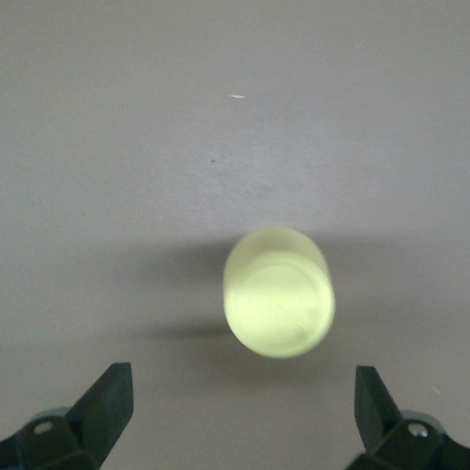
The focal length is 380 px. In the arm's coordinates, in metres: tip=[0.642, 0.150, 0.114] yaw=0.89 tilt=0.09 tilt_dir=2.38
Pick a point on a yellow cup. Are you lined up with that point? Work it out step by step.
Yellow cup: at (280, 303)
Going straight down, the gripper lands at: (251, 348)
Error right in the picture ≈ 0.015 m
Error up in the picture ≈ 0.024 m
Picture right, in the arm's axes = (cos(yaw), sin(yaw)) = (cos(0.89), sin(0.89)) = (0.629, 0.777)
Picture up, in the arm's axes = (-sin(yaw), cos(yaw)) = (-0.777, 0.629)
Move = error right · picture right + error up · picture up = 0.015 · (0.629, 0.777) + 0.024 · (-0.777, 0.629) = (-0.009, 0.027) m
Goal = tip + move = (0.642, 0.150) + (-0.009, 0.027) = (0.633, 0.177) m
Length of the move = √((-0.009)² + 0.027²) = 0.028 m
Lined up (within 0.02 m)? 0.028 ≥ 0.02, so no
